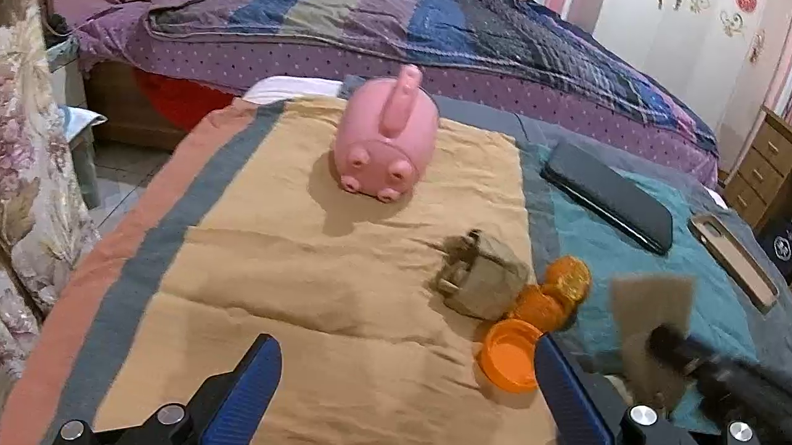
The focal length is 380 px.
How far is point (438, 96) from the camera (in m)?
0.443
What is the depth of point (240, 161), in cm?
27.7
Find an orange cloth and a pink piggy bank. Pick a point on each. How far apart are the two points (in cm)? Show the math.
Orange cloth: pixel (314, 340), depth ≈ 18.2 cm
Pink piggy bank: pixel (387, 143), depth ≈ 24.7 cm
Difference across the image ≈ 11.9 cm
Depth difference = 24.7 - 18.2 = 6.5 cm
Straight-line distance = √(difference across the image² + depth difference²) = √(11.9² + 6.5²) = 13.6 cm
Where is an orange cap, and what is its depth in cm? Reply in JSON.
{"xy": [508, 357], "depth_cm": 19.2}
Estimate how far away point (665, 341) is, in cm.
16.1
